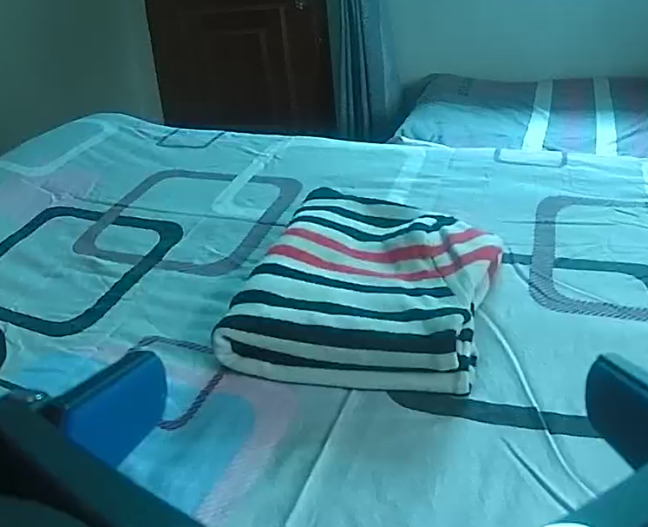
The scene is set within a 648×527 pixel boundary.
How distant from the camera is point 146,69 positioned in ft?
8.520

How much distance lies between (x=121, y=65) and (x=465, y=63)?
136.4 cm

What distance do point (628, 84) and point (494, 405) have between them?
183.0cm

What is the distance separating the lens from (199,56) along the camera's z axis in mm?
2522

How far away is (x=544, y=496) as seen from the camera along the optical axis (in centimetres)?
43.7

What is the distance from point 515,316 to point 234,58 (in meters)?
2.137

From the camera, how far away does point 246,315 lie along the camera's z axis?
0.587 m

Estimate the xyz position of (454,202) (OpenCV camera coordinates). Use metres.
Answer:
(0.165, -0.077, 0.807)

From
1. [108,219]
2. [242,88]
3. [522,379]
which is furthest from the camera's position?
[242,88]

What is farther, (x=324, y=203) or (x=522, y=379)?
(x=324, y=203)

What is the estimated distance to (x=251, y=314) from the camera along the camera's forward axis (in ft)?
1.924

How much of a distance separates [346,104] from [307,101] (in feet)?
0.793

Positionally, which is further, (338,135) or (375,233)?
(338,135)

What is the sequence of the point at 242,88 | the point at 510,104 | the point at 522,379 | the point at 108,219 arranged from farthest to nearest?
1. the point at 242,88
2. the point at 510,104
3. the point at 108,219
4. the point at 522,379

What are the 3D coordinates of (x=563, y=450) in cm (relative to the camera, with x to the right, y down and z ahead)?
(18.4, 15.0, 46.9)

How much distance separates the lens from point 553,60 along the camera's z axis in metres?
2.074

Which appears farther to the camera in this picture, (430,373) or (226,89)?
(226,89)

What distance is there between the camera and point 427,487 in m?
0.464

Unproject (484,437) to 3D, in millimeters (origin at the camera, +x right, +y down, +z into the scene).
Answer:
(127, 142, 497)

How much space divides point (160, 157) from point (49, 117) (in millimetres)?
1420

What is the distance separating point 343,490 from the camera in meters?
0.473

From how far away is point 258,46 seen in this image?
241.3 cm

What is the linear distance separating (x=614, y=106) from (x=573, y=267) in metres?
1.410
